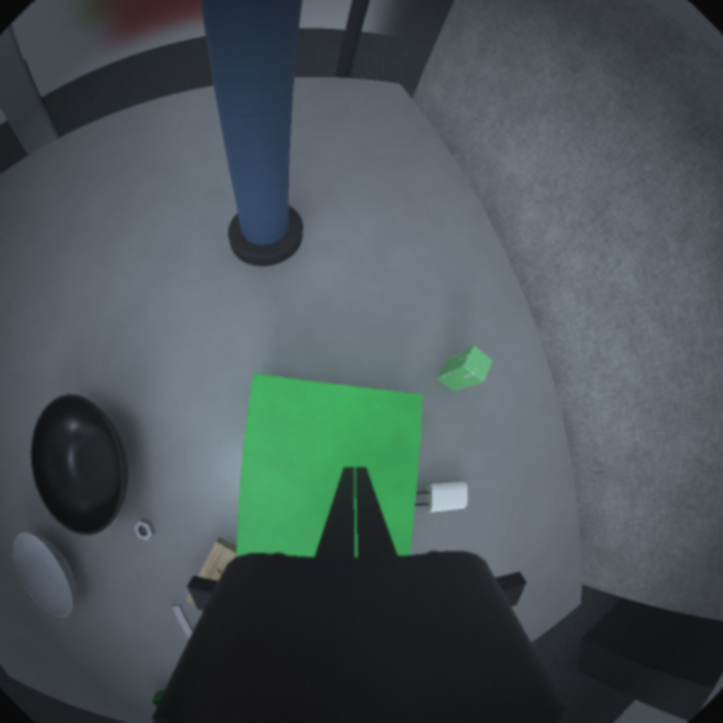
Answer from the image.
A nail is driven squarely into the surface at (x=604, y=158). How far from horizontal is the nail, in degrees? Roughly 0 degrees
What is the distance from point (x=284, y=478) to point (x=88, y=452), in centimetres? Roughly 23.5 centimeters
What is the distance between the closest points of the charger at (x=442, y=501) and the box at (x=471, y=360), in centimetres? Roughly 10.1 centimeters
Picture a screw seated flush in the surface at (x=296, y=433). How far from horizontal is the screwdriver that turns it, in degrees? Roughly 90 degrees
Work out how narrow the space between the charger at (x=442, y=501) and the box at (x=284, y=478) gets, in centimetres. Roughly 1.4 centimeters
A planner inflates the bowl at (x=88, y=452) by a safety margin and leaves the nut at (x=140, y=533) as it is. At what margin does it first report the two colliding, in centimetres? Roughly 2.5 centimeters
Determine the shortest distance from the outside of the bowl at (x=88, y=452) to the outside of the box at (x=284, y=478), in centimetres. Roughly 11.2 centimeters
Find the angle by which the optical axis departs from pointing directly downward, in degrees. Roughly 19 degrees
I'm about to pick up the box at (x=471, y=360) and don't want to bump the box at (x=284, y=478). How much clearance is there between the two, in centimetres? Roughly 4.8 centimeters
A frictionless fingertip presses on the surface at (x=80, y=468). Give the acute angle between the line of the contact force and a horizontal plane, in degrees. Roughly 87 degrees
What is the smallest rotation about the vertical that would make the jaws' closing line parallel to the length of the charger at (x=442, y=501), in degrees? Roughly 2 degrees
